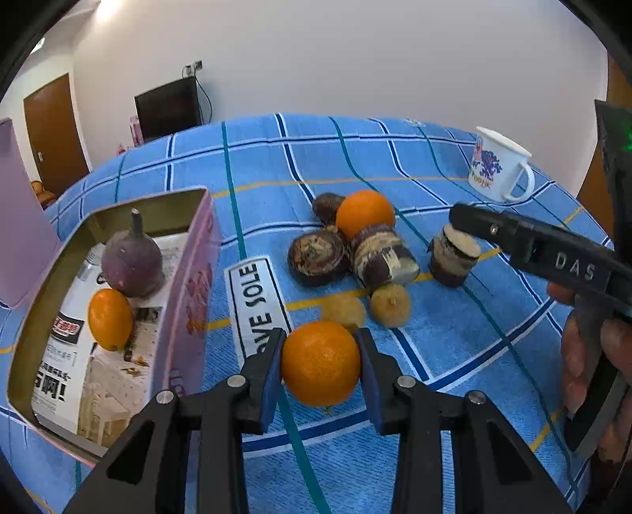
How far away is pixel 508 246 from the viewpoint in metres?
0.095

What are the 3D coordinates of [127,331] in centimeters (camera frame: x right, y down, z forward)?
(-12.3, 3.8, 11.7)

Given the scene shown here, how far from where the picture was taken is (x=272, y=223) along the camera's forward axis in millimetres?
208

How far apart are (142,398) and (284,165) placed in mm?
279

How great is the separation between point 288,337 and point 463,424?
0.080m

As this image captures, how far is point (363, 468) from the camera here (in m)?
0.086

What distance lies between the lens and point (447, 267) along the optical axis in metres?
0.160

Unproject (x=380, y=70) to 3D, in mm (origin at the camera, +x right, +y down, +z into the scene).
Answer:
(306, -989, 858)

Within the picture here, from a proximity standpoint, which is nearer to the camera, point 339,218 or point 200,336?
point 200,336

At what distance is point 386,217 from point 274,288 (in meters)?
0.095

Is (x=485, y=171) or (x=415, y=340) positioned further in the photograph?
(x=485, y=171)

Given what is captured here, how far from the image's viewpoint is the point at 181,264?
4.50 inches

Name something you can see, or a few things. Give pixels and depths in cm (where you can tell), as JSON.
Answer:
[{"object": "open pink tin", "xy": [190, 277], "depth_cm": 12.4}, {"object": "purple fruit", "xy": [132, 261], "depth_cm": 12.5}, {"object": "small orange", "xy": [110, 318]}]

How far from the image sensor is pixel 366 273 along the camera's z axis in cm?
14.9

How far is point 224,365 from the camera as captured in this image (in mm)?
123

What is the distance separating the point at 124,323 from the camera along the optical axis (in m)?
0.115

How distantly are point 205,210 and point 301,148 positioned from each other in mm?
183
